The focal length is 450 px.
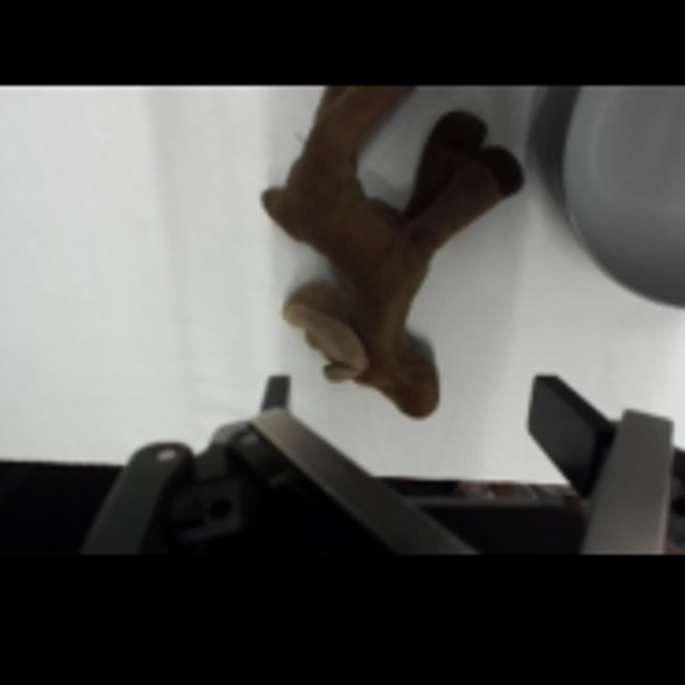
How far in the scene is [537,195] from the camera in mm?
291

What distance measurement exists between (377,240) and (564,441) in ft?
0.536

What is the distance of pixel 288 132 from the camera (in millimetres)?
286

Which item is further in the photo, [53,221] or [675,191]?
[53,221]

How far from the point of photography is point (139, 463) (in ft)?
0.316

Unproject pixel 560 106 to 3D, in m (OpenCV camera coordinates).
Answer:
(0.130, -0.142, 0.271)

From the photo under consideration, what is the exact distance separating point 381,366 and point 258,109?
0.611 ft

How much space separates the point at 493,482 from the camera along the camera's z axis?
38.1cm

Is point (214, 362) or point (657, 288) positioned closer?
point (657, 288)

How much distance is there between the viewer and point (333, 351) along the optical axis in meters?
0.309

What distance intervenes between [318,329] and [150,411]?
178 millimetres

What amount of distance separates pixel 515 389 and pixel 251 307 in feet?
0.680

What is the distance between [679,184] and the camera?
280mm

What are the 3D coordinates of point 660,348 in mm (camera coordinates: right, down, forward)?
(222, 4, 325)

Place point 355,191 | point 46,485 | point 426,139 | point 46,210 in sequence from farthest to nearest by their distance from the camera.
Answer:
point 46,485 > point 46,210 > point 426,139 > point 355,191

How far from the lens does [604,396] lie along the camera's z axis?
1.122 ft

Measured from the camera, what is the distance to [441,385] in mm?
348

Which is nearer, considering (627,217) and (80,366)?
(627,217)

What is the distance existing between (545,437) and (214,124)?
270 millimetres

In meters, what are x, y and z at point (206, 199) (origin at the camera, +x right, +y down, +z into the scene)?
(-0.095, -0.100, 0.306)

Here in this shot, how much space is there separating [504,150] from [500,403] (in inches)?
7.22

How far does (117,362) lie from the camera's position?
0.364 meters

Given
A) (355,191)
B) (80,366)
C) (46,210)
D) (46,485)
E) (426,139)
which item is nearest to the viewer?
(355,191)
